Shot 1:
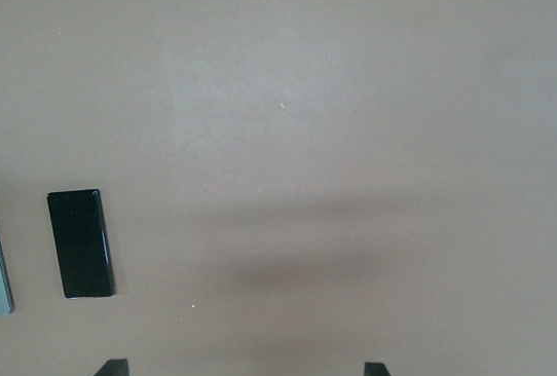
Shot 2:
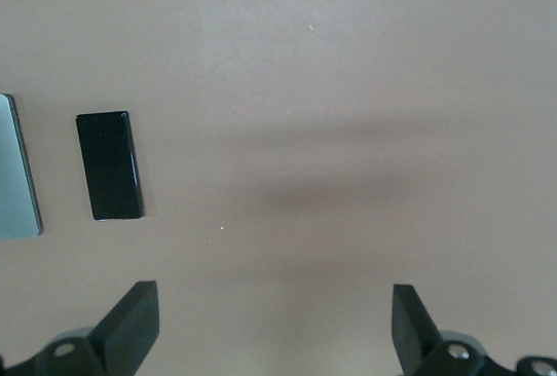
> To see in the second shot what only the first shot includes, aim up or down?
up
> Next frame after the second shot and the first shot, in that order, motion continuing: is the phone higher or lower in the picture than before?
lower
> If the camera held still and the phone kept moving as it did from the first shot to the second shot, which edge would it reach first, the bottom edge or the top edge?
the top edge
